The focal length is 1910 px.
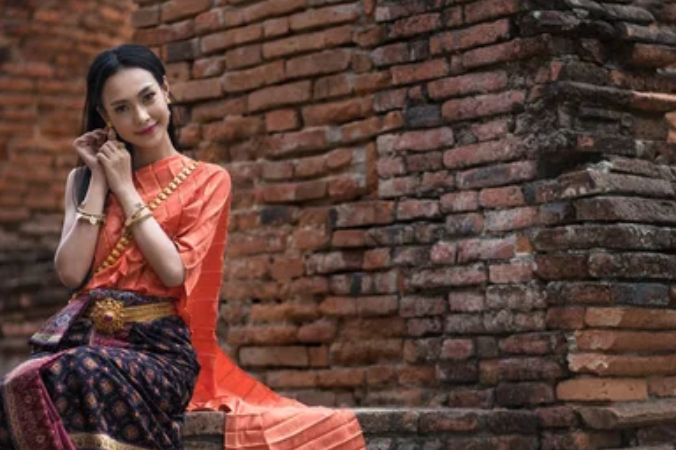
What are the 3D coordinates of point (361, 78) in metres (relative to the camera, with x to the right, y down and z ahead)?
(0.09, -0.57, 7.37)

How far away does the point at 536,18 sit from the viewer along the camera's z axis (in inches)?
266

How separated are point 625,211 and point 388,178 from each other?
1068mm

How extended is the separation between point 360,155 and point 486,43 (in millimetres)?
770

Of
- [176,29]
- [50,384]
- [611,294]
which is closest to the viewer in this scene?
[50,384]

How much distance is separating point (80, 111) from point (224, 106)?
4460 millimetres

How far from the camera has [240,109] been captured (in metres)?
7.86

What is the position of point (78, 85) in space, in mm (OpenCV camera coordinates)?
(-1670, -900, 12303)

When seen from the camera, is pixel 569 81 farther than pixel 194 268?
Yes

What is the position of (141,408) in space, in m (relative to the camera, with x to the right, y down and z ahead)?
(-0.54, 0.51, 5.30)

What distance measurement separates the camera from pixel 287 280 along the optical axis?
7632 millimetres

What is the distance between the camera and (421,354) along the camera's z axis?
23.1ft

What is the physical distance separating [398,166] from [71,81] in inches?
216

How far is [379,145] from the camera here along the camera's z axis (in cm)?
728

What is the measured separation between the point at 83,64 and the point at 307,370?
530 cm

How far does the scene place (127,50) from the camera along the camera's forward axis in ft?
18.6

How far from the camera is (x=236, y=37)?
7.87 metres

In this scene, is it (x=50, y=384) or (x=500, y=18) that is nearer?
(x=50, y=384)

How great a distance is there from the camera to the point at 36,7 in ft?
40.3

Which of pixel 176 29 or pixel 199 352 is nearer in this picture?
pixel 199 352

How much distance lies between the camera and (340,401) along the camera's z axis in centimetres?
742

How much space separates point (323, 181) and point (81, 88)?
198 inches

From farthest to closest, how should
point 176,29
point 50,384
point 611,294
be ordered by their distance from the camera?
1. point 176,29
2. point 611,294
3. point 50,384
